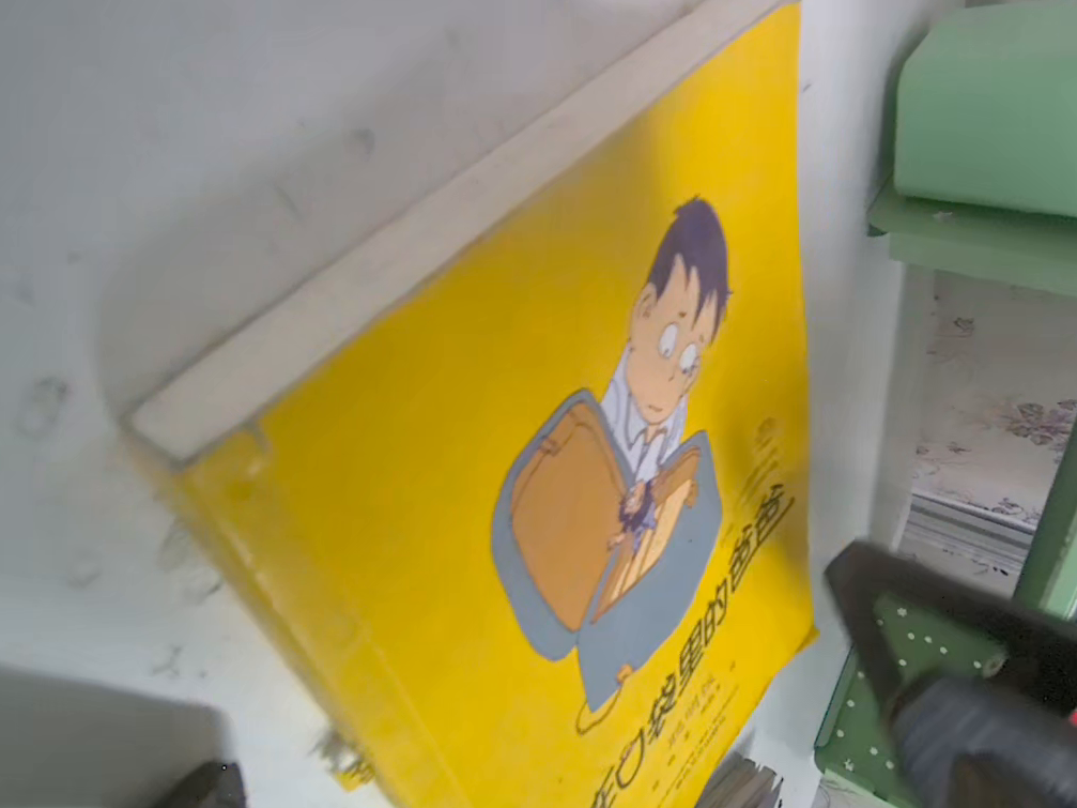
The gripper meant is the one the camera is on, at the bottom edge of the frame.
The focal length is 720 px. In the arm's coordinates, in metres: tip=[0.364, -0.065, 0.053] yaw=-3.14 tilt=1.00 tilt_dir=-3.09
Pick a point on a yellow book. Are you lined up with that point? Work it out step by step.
Yellow book: pixel (482, 458)
Going straight down, the gripper lands at: (444, 694)
Offset right in the image ≈ 0.011 m
Offset up in the image ≈ 0.034 m
Image right, in the arm's axes = (cos(yaw), sin(yaw)) = (cos(-3.14), sin(-3.14)) = (-1.000, -0.002)
Image up, in the arm's axes = (-sin(yaw), cos(yaw)) = (0.002, -1.000)
Move = offset right × image right + offset up × image up = 0.011 × (-1.000, -0.002) + 0.034 × (0.002, -1.000) = (-0.011, -0.034) m
Goal = tip + move = (0.364, -0.065) + (-0.011, -0.034) = (0.353, -0.099) m
Length of the move = √((-0.011)² + (-0.034)²) = 0.036 m
Lined up (within 0.02 m)? 0.036 ≥ 0.02, so no
